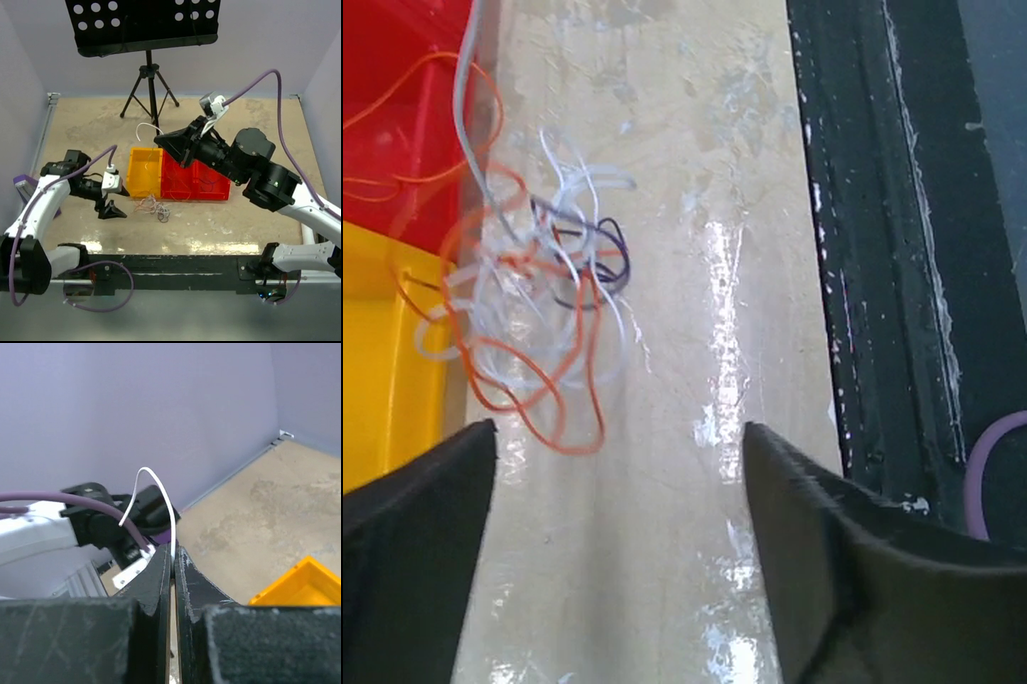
<question>For this image, determine the depth of the table seen at (669, 171).</question>
<answer>32.8 centimeters</answer>
<question>Tell me if the point at (538, 222) is beyond 73 centimeters from the camera.</question>
<answer>No</answer>
<question>Is the point at (361, 535) or the point at (576, 194) the nearer one?</question>
<answer>The point at (361, 535)</answer>
<question>How far back from the lens is the point at (708, 655)?</question>
<answer>26.2 centimeters</answer>
<question>what's the real distance the table seen at (669, 171) to the point at (361, 535)</question>
<answer>28.7 centimeters</answer>
<question>Let me know the depth of the point at (519, 381).</question>
<answer>28.5 centimeters</answer>
